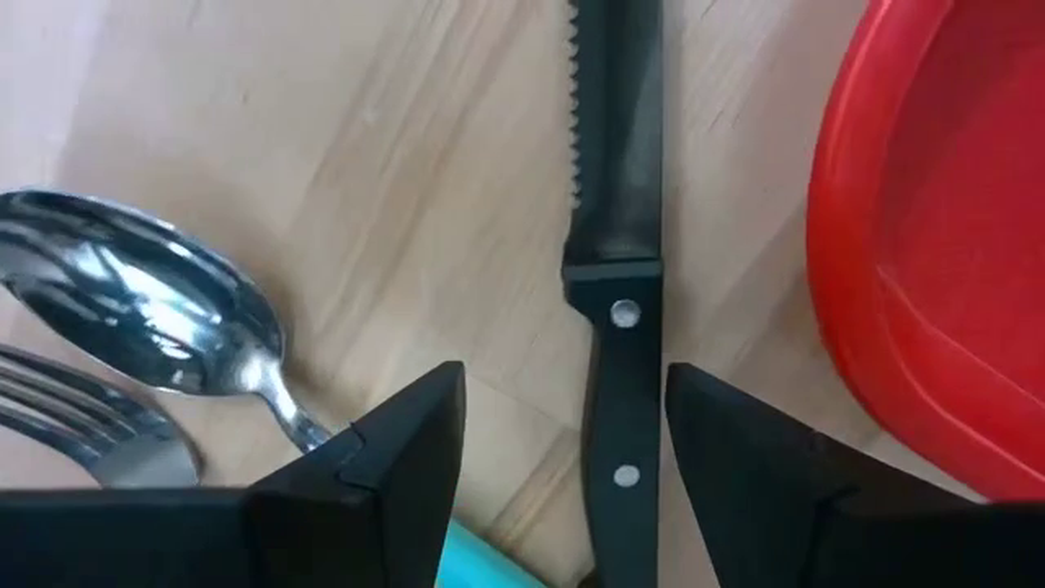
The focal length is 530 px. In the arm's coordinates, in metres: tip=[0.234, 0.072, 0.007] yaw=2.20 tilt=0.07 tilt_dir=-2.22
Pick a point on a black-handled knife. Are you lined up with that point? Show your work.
Black-handled knife: at (624, 410)
Where the gripper would land: (571, 368)
Offset right in the picture ≈ 0.011 m
Offset up in the picture ≈ -0.007 m
Picture right, in the arm's axes = (cos(yaw), sin(yaw)) = (cos(2.20), sin(2.20)) = (-0.589, 0.808)
Picture up, in the arm's axes = (-sin(yaw), cos(yaw)) = (-0.808, -0.589)
Move = offset right · picture right + offset up · picture up = 0.011 · (-0.589, 0.808) + (-0.007) · (-0.808, -0.589) = (-0.001, 0.013) m
New position = tip + move = (0.234, 0.072) + (-0.001, 0.013) = (0.233, 0.085) m
Length of the move = √((-0.001)² + 0.013²) = 0.013 m
Lined up (within 0.02 m)? 0.013 < 0.02, so yes
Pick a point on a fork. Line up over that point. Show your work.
Fork: at (66, 428)
Where the gripper would land: (571, 368)
Offset right in the picture ≈ -0.115 m
Offset up in the picture ≈ -0.012 m
Picture right, in the arm's axes = (cos(yaw), sin(yaw)) = (cos(2.20), sin(2.20)) = (-0.589, 0.808)
Picture up, in the arm's axes = (-sin(yaw), cos(yaw)) = (-0.808, -0.589)
Move = offset right · picture right + offset up · picture up = -0.115 · (-0.589, 0.808) + (-0.012) · (-0.808, -0.589) = (0.077, -0.086) m
New position = tip + move = (0.234, 0.072) + (0.077, -0.086) = (0.311, -0.014) m
Length of the move = √(0.077² + (-0.086)²) = 0.115 m
Already lined up (within 0.02 m)? 0.115 ≥ 0.02, so no
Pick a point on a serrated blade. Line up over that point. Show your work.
Serrated blade: at (613, 131)
Where the gripper would land: (571, 368)
Offset right in the picture ≈ 0.008 m
Offset up in the picture ≈ 0.051 m
Picture right, in the arm's axes = (cos(yaw), sin(yaw)) = (cos(2.20), sin(2.20)) = (-0.589, 0.808)
Picture up, in the arm's axes = (-sin(yaw), cos(yaw)) = (-0.808, -0.589)
Move = offset right · picture right + offset up · picture up = 0.008 · (-0.589, 0.808) + 0.051 · (-0.808, -0.589) = (-0.046, -0.024) m
New position = tip + move = (0.234, 0.072) + (-0.046, -0.024) = (0.188, 0.048) m
Length of the move = √((-0.046)² + (-0.024)²) = 0.052 m
Already lined up (within 0.02 m)? 0.052 ≥ 0.02, so no
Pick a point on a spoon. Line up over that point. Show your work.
Spoon: at (149, 319)
Where the gripper would land: (571, 368)
Offset right in the picture ≈ -0.085 m
Offset up in the picture ≈ 0.016 m
Picture right, in the arm's axes = (cos(yaw), sin(yaw)) = (cos(2.20), sin(2.20)) = (-0.589, 0.808)
Picture up, in the arm's axes = (-sin(yaw), cos(yaw)) = (-0.808, -0.589)
Move = offset right · picture right + offset up · picture up = -0.085 · (-0.589, 0.808) + 0.016 · (-0.808, -0.589) = (0.037, -0.078) m
New position = tip + move = (0.234, 0.072) + (0.037, -0.078) = (0.271, -0.006) m
Length of the move = √(0.037² + (-0.078)²) = 0.086 m
Already lined up (within 0.02 m)? 0.086 ≥ 0.02, so no
